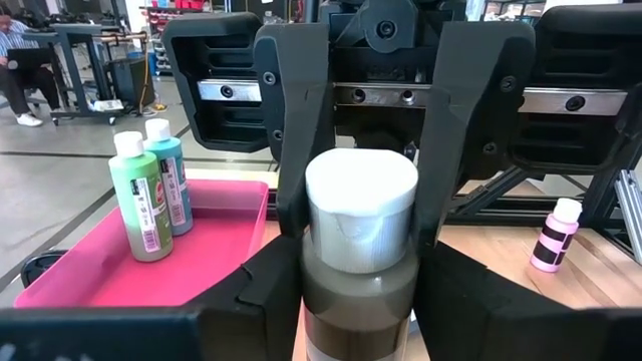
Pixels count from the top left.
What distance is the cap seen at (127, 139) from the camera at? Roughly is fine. Around 36cm.
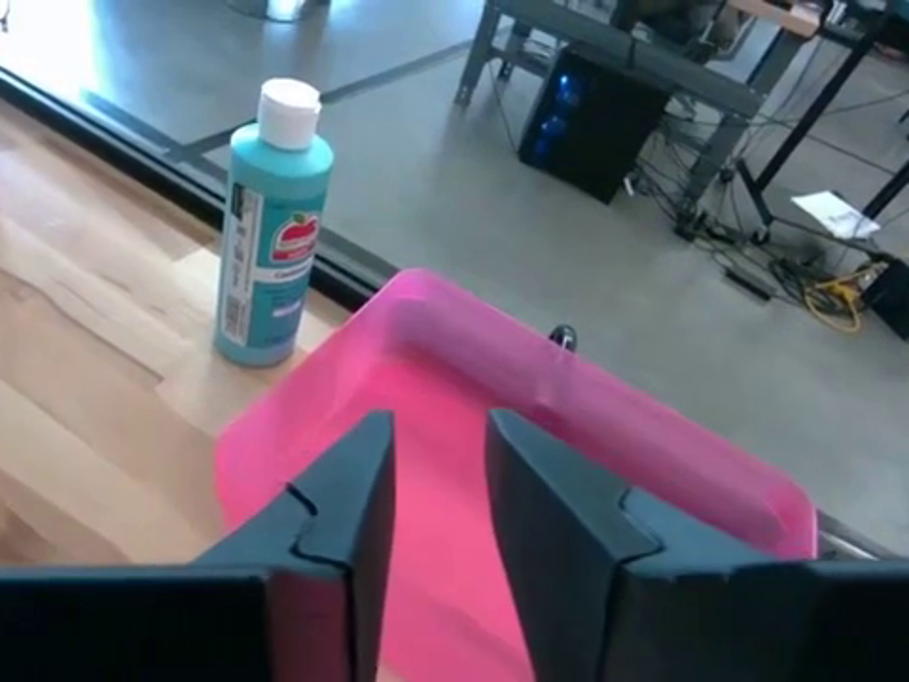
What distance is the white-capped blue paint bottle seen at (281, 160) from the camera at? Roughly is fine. Around 29cm.
